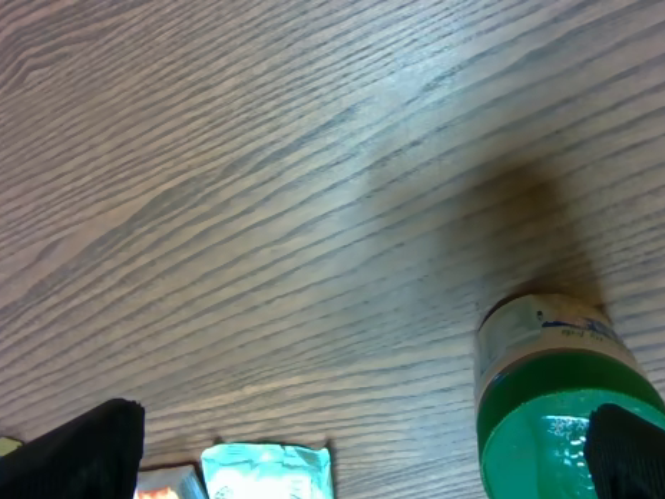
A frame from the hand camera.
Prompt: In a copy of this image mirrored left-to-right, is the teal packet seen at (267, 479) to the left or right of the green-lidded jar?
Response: right

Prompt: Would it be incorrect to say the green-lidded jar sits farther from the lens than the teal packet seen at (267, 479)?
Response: yes

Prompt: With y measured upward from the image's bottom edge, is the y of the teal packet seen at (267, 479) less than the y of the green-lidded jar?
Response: yes

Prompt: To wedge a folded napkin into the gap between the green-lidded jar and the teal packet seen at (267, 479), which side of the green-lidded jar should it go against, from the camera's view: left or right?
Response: left

